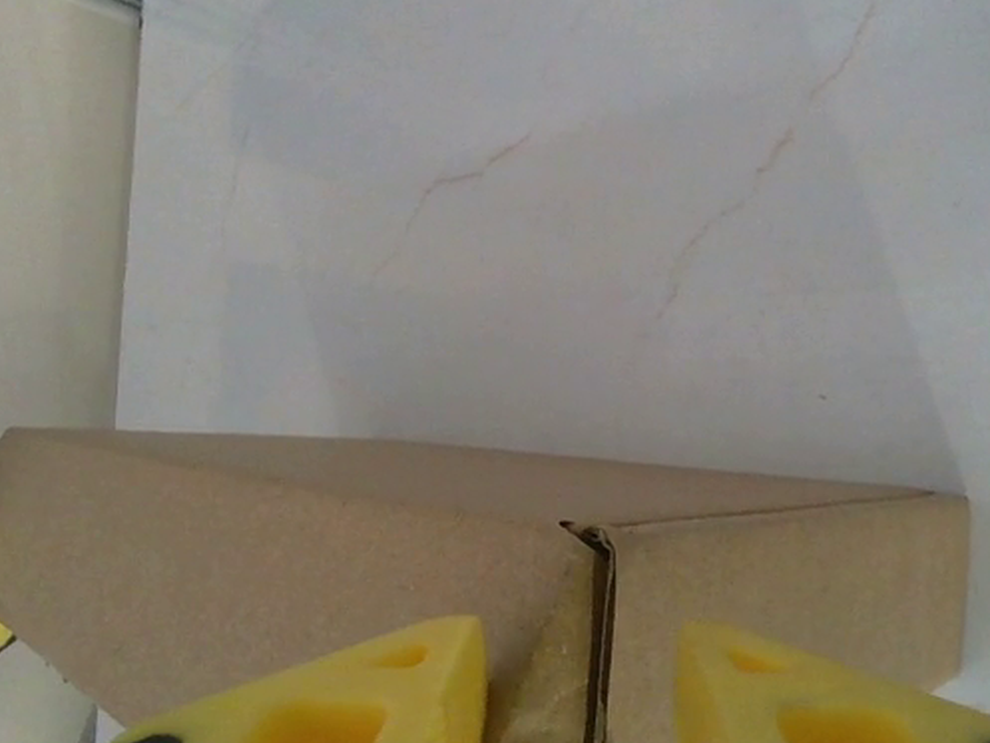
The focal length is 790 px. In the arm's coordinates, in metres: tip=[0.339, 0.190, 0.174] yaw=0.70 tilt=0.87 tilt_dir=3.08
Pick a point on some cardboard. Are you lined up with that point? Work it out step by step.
Cardboard: pixel (172, 568)
Where the gripper would land, going straight down: (612, 644)
Error right in the picture ≈ -0.111 m
Error up in the picture ≈ -0.002 m
Picture right, in the arm's axes = (cos(yaw), sin(yaw)) = (cos(0.70), sin(0.70)) = (0.765, 0.644)
Picture up, in the arm's axes = (-sin(yaw), cos(yaw)) = (-0.644, 0.765)
Move = error right · picture right + error up · picture up = -0.111 · (0.765, 0.644) + (-0.002) · (-0.644, 0.765) = (-0.084, -0.073) m
New position = tip + move = (0.339, 0.190) + (-0.084, -0.073) = (0.255, 0.117) m
Length of the move = √((-0.084)² + (-0.073)²) = 0.111 m
Lined up (within 0.02 m)? 0.111 ≥ 0.02, so no
